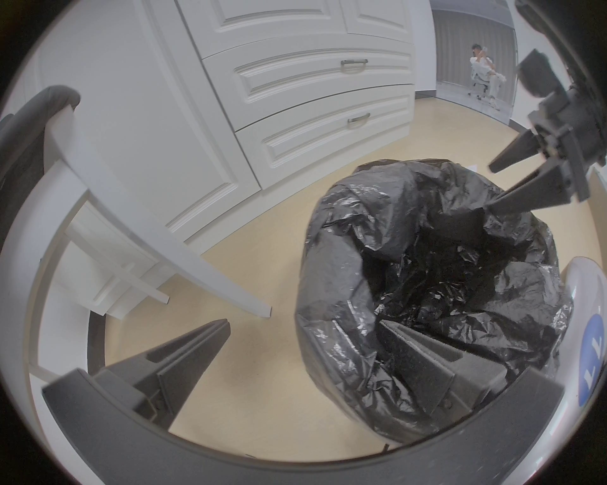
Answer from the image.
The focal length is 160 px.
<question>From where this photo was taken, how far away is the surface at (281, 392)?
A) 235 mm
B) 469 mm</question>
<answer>A) 235 mm</answer>
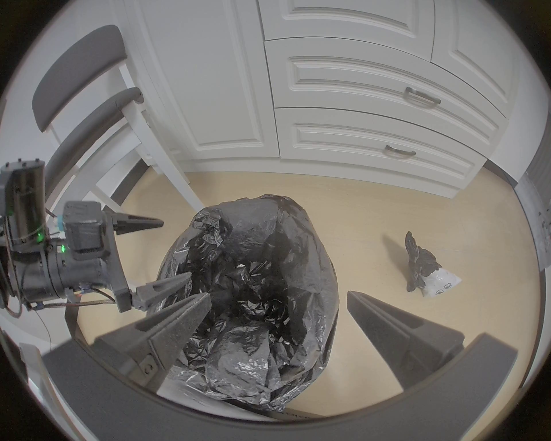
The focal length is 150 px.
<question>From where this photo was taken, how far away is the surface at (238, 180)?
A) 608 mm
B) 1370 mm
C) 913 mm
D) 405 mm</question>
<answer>A) 608 mm</answer>
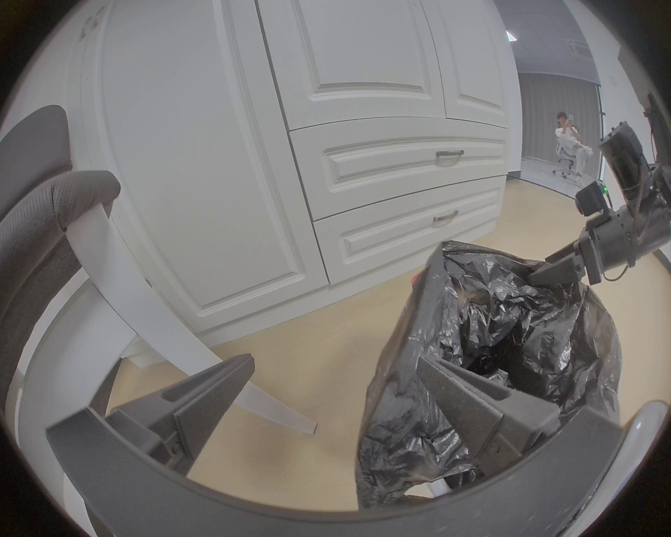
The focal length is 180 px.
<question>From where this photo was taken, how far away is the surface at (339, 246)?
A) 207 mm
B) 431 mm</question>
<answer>B) 431 mm</answer>
